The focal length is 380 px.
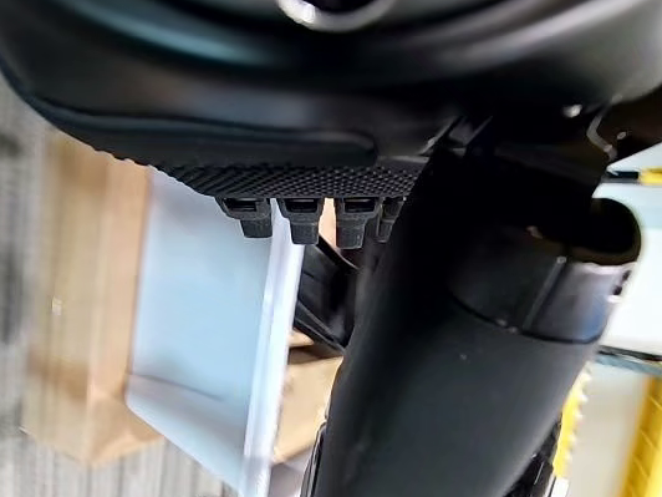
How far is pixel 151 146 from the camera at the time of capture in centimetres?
6.5

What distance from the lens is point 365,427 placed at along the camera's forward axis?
6.8cm

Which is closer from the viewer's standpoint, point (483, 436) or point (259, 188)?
point (483, 436)

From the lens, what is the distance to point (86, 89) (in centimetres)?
5.5

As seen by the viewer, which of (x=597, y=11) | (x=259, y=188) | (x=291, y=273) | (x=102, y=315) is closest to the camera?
(x=597, y=11)

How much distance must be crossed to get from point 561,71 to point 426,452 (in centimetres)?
6.1

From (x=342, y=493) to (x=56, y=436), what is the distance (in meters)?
0.694

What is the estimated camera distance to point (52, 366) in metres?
0.581

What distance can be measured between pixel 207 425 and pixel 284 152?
511 millimetres

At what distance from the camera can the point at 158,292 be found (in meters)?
0.558

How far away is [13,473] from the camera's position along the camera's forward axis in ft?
2.008

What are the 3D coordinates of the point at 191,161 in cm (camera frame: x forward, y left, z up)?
(6.9, 2.5, 1.6)

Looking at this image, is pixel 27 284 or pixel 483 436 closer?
pixel 483 436

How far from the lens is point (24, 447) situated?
2.053ft

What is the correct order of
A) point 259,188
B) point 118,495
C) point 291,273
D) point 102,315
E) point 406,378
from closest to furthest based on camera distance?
point 406,378, point 259,188, point 291,273, point 102,315, point 118,495

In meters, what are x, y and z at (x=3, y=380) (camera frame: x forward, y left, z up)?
(0.594, 0.525, -0.212)

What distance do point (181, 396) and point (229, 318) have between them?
0.498ft

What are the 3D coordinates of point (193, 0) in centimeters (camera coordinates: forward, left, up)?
(4.4, 1.5, 2.7)

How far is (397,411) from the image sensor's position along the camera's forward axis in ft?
0.208

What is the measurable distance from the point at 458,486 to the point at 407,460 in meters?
0.010

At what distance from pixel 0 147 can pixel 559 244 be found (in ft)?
2.450

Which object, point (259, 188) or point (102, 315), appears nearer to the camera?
point (259, 188)

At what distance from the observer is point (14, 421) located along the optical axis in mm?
611
